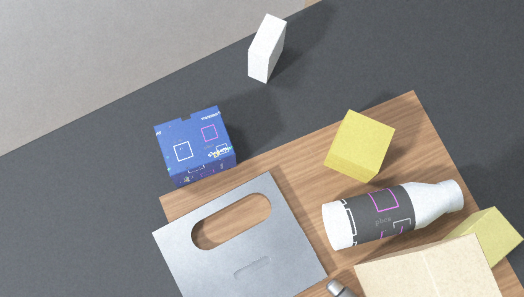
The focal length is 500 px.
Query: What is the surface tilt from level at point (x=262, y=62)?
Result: 90 degrees
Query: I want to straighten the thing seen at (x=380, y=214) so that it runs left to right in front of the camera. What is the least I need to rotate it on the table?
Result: 14 degrees
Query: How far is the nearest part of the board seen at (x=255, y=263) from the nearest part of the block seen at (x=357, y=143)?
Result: 5.3 centimeters
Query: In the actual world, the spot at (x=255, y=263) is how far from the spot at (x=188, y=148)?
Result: 12.6 centimeters
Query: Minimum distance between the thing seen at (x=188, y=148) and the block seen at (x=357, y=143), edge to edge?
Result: 8.7 centimeters
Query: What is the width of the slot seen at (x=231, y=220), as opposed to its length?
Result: 2.9 centimeters
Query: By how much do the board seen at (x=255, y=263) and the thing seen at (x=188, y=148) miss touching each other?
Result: 2.0 centimeters
